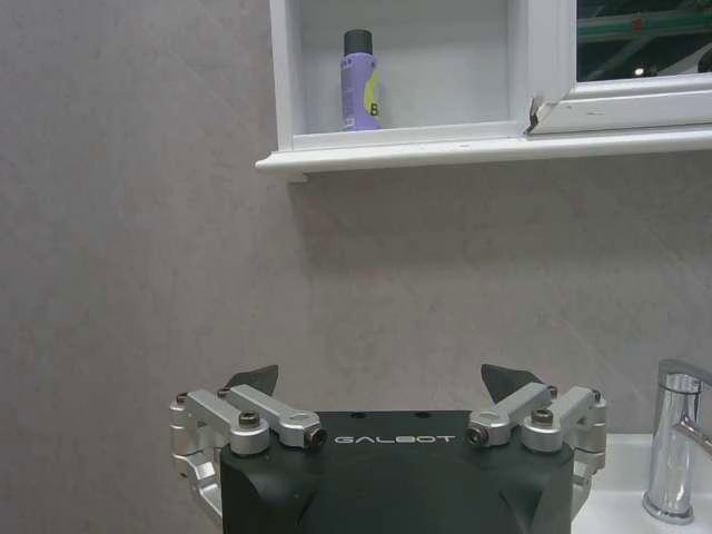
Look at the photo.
More than 1000 mm between the camera and the surface at column 134, row 49?
Nope.
Let me know whether the surface at column 79, row 399 is farther from the camera than 1000 mm.
Nope.
Is it the surface at column 15, row 187 or the surface at column 560, row 81 that's closer to the camera?
The surface at column 560, row 81.
Camera distance of the surface at column 59, row 472?
About 662 mm.
Any idea how far the surface at column 211, row 304 is from the surface at column 134, row 49?
About 356 mm.
How far into the scene is the surface at column 53, row 398, counting from the camera?
About 645 mm.
distance the surface at column 79, row 399 and the surface at column 59, row 472
About 125 mm.
